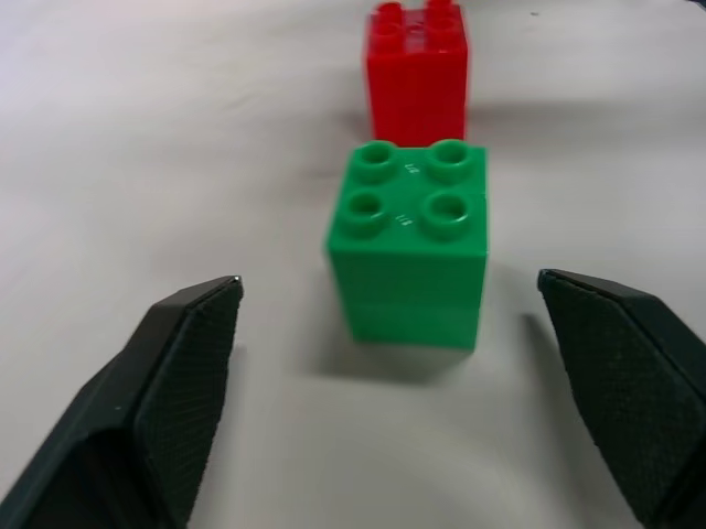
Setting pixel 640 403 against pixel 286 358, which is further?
pixel 286 358

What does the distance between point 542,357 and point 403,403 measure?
34mm

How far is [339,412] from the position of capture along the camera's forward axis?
0.10 m

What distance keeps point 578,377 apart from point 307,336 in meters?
0.06

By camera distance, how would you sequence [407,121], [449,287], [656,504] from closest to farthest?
[656,504]
[449,287]
[407,121]

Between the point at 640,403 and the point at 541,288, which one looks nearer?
the point at 640,403

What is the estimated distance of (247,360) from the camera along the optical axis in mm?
107

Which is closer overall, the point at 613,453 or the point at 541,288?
the point at 613,453

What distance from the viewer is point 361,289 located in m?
0.09

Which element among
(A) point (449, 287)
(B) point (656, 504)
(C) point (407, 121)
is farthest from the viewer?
(C) point (407, 121)

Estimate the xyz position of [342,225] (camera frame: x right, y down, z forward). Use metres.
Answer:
(-0.002, -0.008, 0.089)

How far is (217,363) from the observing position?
0.08 meters

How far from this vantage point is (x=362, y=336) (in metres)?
0.10

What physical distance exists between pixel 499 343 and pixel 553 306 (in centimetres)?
1.6

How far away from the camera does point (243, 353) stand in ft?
0.35

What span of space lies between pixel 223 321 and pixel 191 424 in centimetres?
2.4

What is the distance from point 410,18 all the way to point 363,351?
0.11 metres

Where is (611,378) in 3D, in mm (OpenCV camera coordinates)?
(44, 19, 73)

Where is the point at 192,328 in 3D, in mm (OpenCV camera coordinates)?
(-26, 10, 72)

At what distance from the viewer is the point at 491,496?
82mm

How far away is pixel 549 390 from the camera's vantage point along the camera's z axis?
94mm

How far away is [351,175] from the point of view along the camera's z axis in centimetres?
9.8

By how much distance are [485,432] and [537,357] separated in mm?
22
